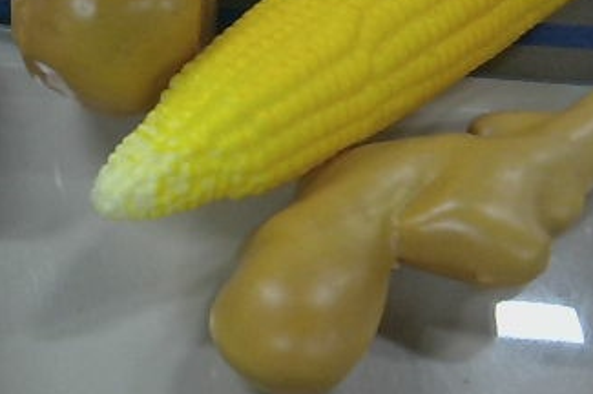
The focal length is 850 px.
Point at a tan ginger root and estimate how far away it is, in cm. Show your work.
Position in the image: (469, 205)
Edges: (392, 141), (469, 282)
Size in the image = sqrt((469 - 392)^2 + (282 - 141)^2) = 161 px
True size ≈ 3.9 cm
Depth = focal length * true size / size in the image = 850 * 3.9 / 161 = 20.6 cm
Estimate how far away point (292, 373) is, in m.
0.183
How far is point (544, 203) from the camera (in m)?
0.194
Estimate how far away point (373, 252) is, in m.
0.191
